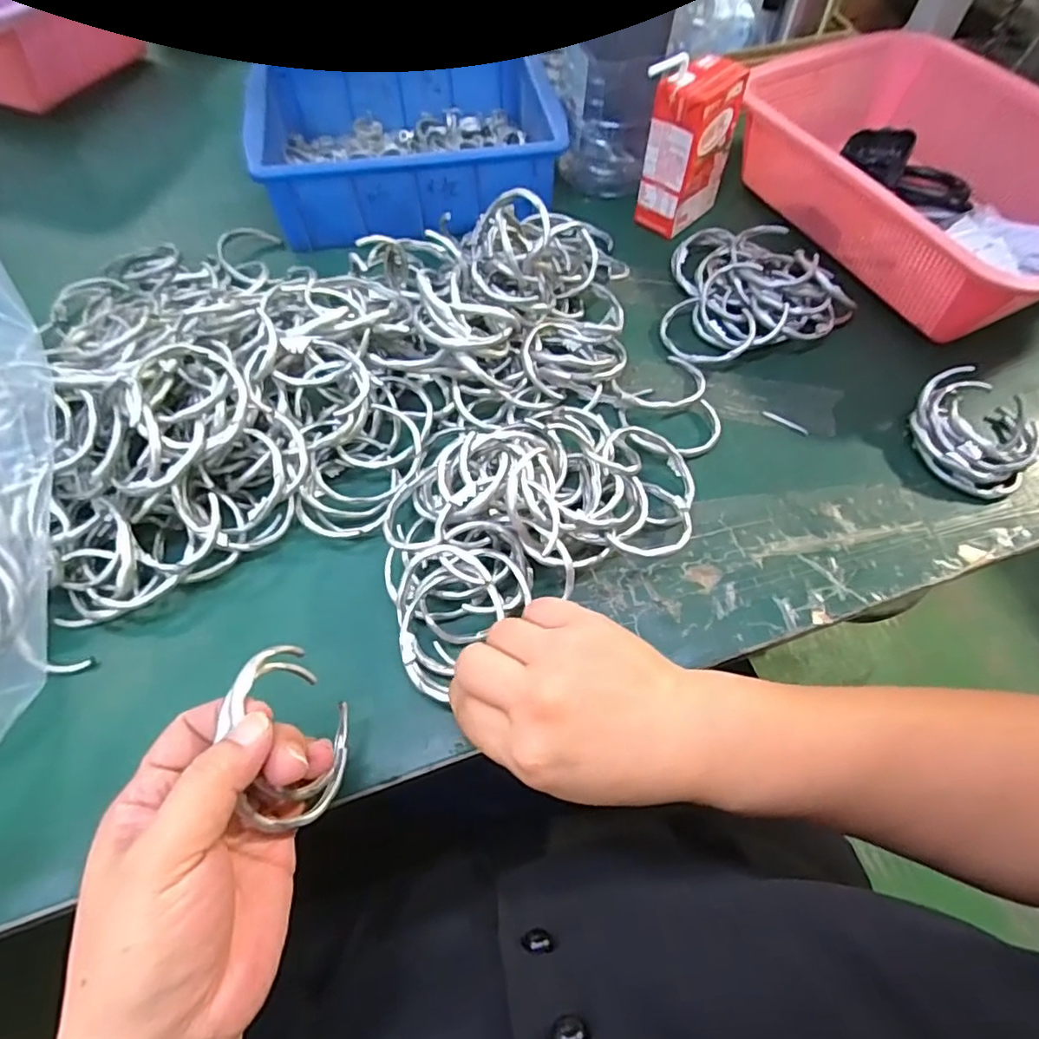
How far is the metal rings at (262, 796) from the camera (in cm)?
25.2
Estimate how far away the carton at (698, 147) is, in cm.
47.8
